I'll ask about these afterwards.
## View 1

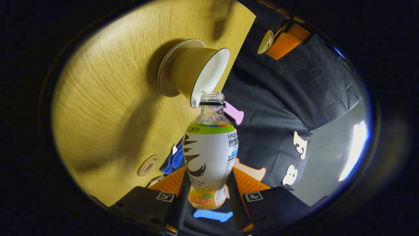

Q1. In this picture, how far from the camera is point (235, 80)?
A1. 84 centimetres

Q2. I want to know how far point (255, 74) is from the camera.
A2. 77 centimetres

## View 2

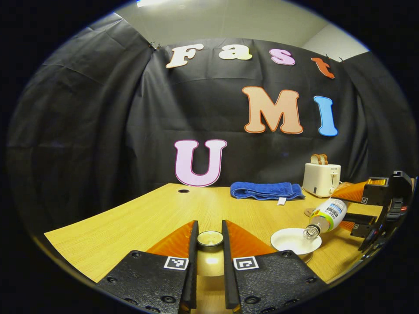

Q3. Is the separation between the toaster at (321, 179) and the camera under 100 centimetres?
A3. Yes

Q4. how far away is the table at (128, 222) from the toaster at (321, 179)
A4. 66 centimetres

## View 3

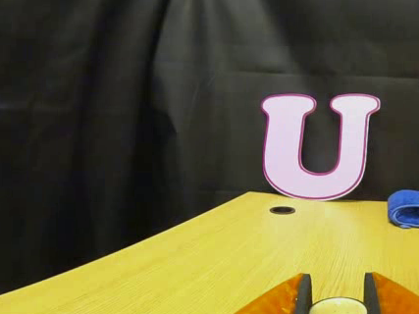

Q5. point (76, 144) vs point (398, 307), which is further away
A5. Point (76, 144)

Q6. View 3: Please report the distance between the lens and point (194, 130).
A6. 82 centimetres

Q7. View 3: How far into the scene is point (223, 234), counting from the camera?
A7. 49 centimetres

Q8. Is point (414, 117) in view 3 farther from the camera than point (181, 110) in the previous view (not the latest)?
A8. No

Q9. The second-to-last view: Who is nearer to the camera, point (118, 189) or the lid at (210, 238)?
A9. The lid at (210, 238)

